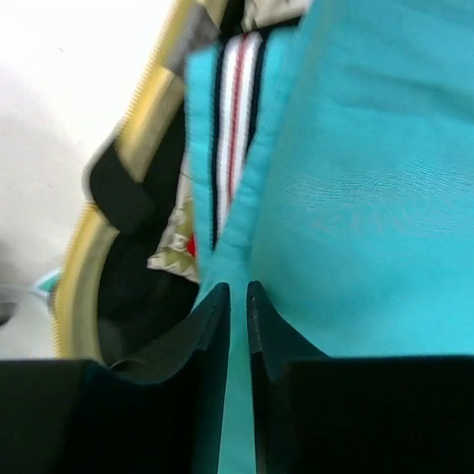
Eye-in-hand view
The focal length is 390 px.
Operator: Hey, is the black strap @ [122, 199] within 0.04 m of your fingertips right now? Return a boolean.
Robot: false
Operator: Hey, is the teal cloth @ [396, 221] within 0.03 m of your fingertips right now? Return a boolean.
Robot: false
